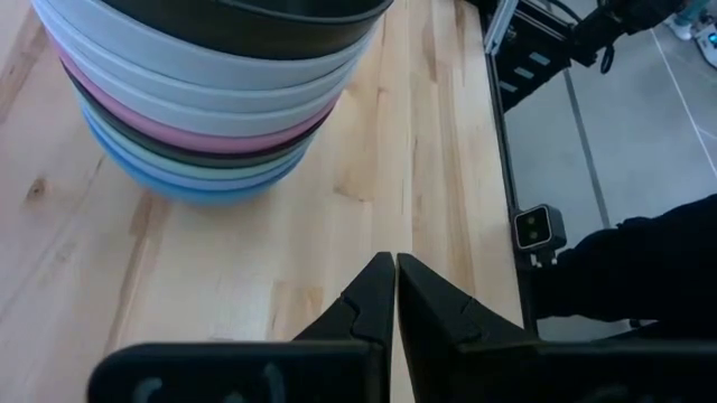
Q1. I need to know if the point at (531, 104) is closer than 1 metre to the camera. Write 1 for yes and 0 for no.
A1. 0

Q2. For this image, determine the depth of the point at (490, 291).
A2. 38.9 centimetres

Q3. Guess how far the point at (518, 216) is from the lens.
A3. 43.0 centimetres

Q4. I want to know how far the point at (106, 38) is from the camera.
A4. 12.9 centimetres

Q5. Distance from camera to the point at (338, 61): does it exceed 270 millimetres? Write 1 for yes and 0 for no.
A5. 0

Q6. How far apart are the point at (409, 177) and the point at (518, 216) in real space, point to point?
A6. 14.3 centimetres

